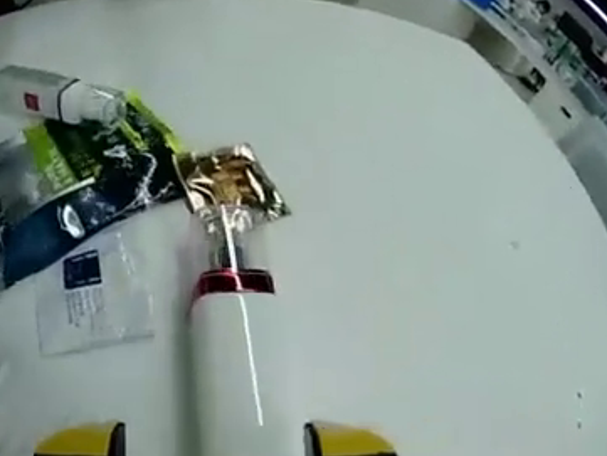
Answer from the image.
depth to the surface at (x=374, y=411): 186 millimetres
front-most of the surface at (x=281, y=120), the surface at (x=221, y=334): the surface at (x=221, y=334)
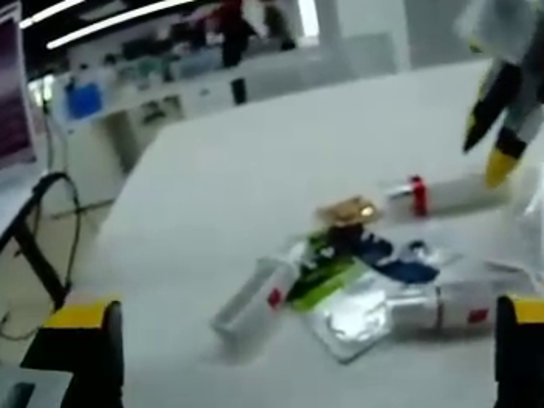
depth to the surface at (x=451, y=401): 161 millimetres
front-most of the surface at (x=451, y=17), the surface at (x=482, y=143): the surface at (x=482, y=143)
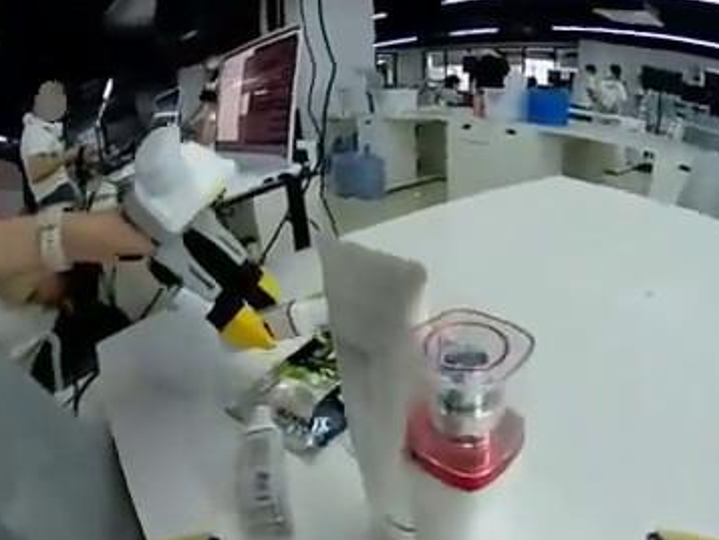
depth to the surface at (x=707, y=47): 3262 millimetres
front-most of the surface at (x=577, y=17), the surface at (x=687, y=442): the surface at (x=687, y=442)
